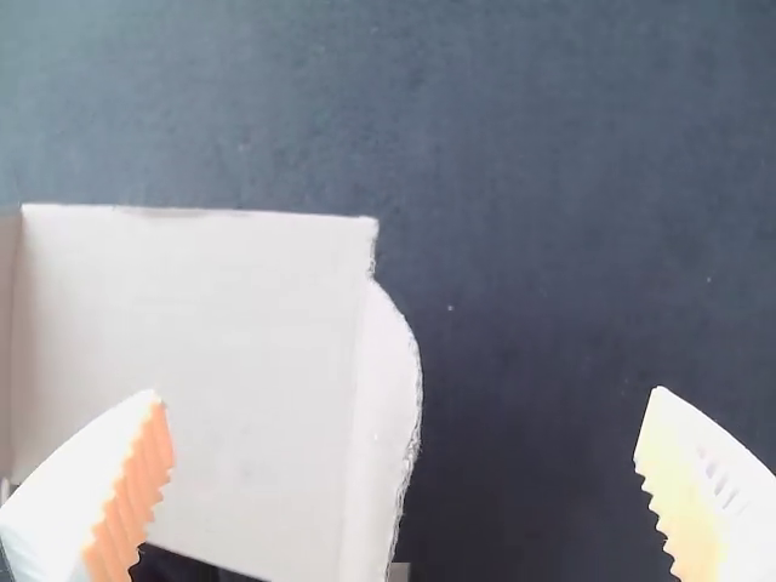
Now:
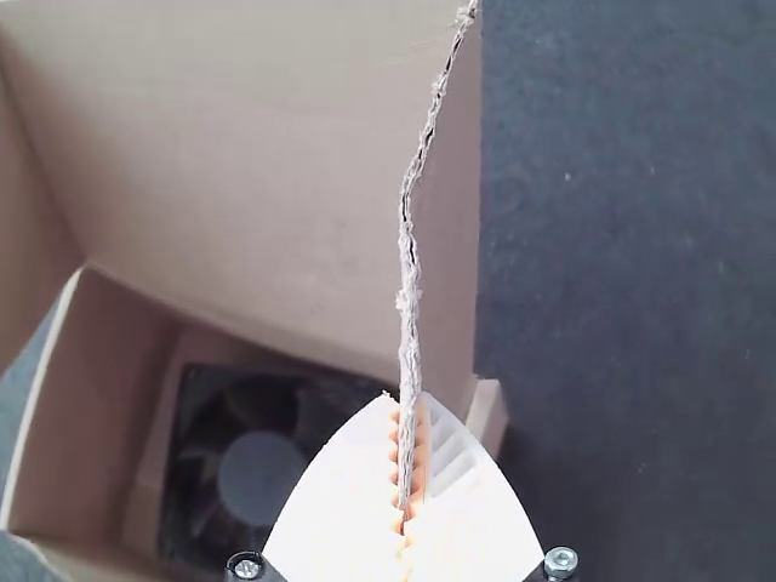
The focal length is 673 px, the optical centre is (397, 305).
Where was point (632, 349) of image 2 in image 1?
[530, 484]
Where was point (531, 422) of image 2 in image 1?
[437, 562]
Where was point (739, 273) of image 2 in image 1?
[645, 385]
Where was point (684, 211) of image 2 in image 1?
[582, 325]
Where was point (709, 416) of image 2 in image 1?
[615, 538]
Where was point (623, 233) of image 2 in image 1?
[515, 361]
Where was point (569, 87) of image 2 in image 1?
[450, 193]
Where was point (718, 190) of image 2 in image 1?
[621, 293]
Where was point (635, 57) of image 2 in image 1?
[524, 139]
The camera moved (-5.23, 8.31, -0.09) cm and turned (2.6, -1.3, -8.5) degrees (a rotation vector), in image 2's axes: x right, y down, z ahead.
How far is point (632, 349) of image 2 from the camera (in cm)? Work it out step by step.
Match in image 1: (530, 484)
Lens distortion: too large to triangulate
Depth by eye ~ 28.5 cm
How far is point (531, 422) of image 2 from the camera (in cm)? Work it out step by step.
Match in image 1: (437, 562)
Lens distortion: too large to triangulate
Depth by eye ~ 28.4 cm
